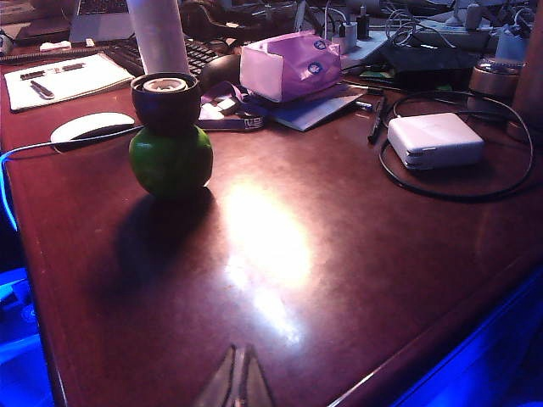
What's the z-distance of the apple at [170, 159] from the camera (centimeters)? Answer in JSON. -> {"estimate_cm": 35.8}
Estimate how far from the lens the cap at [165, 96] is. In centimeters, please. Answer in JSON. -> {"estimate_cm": 34.0}
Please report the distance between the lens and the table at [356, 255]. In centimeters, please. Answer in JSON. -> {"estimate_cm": 31.3}
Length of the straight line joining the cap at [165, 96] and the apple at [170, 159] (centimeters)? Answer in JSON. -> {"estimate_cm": 5.7}
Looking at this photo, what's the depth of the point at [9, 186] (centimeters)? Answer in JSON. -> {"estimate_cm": 45.6}
